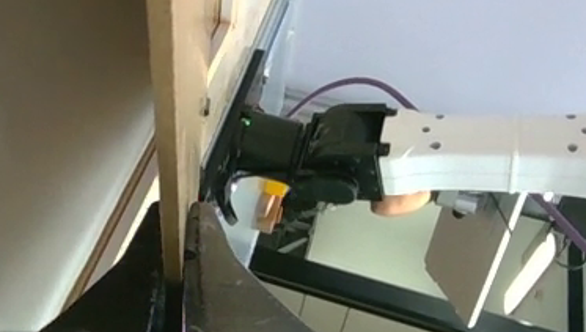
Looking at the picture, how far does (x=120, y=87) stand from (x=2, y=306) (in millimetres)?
121

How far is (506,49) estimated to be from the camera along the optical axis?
36.25 inches

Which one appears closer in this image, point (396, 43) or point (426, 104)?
point (396, 43)

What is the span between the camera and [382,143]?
0.612 metres

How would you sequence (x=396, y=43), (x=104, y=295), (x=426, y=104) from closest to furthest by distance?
1. (x=104, y=295)
2. (x=396, y=43)
3. (x=426, y=104)

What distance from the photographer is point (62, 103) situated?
260mm

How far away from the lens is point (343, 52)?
0.980 metres

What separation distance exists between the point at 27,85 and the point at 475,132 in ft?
1.450

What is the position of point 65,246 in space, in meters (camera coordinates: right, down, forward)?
(-0.106, 0.037, 0.306)

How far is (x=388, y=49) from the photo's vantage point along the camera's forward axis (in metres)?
0.960

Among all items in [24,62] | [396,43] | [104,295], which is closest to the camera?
[104,295]

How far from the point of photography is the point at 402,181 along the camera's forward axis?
2.017 ft

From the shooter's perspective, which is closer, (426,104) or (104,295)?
(104,295)

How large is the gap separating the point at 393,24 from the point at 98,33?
692 millimetres

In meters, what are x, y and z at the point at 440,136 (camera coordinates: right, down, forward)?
(0.122, -0.026, 0.603)

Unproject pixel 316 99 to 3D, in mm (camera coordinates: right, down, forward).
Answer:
(32, -100, 1042)

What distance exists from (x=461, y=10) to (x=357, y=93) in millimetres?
206

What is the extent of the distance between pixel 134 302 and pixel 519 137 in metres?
0.533

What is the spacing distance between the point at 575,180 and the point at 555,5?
1.172ft

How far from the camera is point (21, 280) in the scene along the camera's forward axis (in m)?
0.266

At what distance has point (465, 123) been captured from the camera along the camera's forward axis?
605mm

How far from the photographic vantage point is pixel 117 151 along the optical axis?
34.3 centimetres
